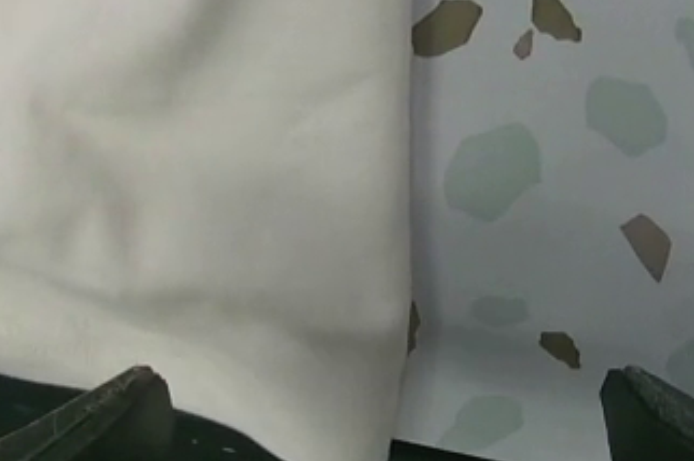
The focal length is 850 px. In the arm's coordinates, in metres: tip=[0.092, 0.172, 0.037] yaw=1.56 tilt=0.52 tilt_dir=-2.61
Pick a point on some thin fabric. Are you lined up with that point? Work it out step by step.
Thin fabric: at (46, 24)
Going straight down, the gripper lands at: (427, 310)
Gap right in the picture ≈ -0.078 m
Gap up in the picture ≈ 0.055 m
Picture right, in the arm's axes = (cos(yaw), sin(yaw)) = (cos(1.56), sin(1.56)) = (0.011, 1.000)
Picture up, in the arm's axes = (-sin(yaw), cos(yaw)) = (-1.000, 0.011)
Move = gap right · picture right + gap up · picture up = -0.078 · (0.011, 1.000) + 0.055 · (-1.000, 0.011) = (-0.056, -0.077) m
Target = tip + move = (0.092, 0.172) + (-0.056, -0.077) = (0.036, 0.095) m
Distance to move = √((-0.056)² + (-0.077)²) = 0.095 m
Lined up (within 0.02 m)? 0.095 ≥ 0.02, so no
